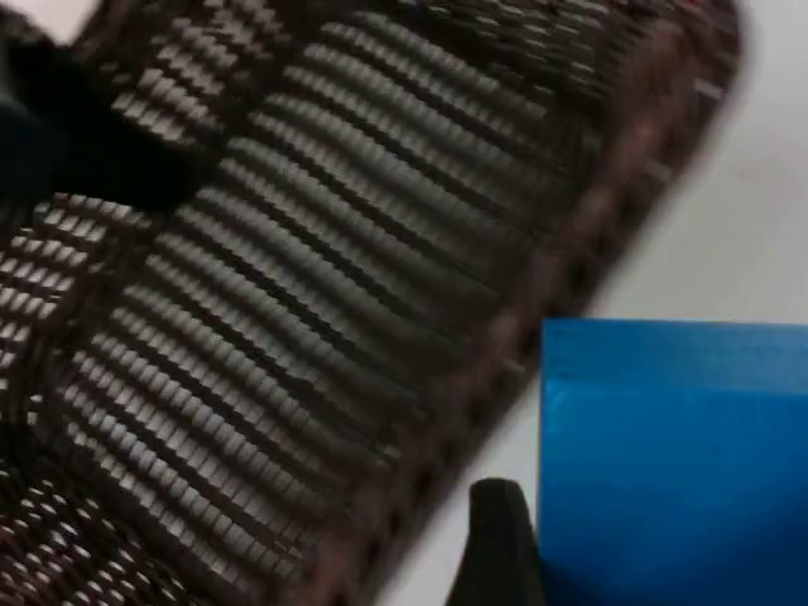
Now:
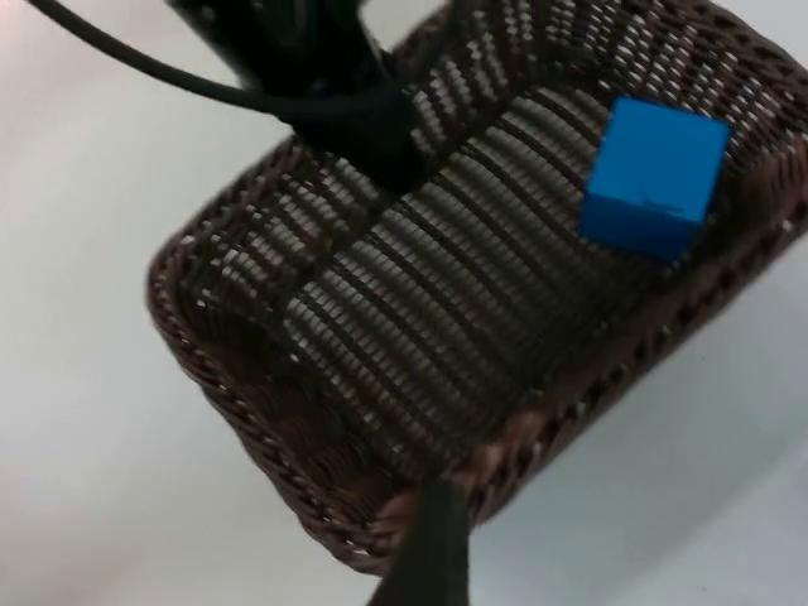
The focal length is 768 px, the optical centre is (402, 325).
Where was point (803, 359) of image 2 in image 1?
out of view
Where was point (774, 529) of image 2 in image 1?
out of view
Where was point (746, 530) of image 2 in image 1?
out of view
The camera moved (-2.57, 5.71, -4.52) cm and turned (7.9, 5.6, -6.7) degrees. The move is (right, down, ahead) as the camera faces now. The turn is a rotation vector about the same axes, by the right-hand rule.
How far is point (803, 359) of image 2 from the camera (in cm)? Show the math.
Same point in image 1: out of view, so can't triangulate
Depth by eye ≈ 44.0 cm
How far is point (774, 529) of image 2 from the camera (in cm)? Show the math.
Same point in image 1: out of view, so can't triangulate
Depth by eye ≈ 40.6 cm
